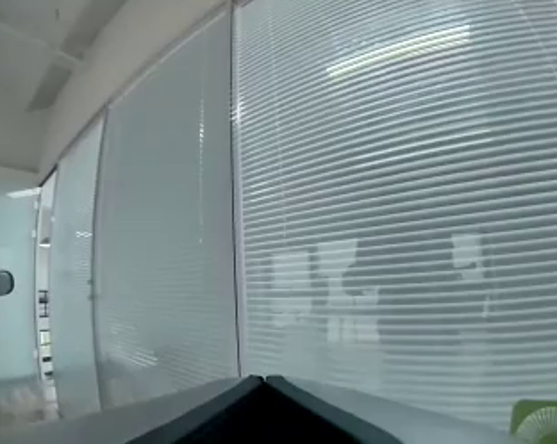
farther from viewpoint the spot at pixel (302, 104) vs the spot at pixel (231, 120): the spot at pixel (231, 120)
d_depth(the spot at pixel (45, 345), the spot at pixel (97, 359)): 0.758 m
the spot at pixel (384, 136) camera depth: 0.608 m
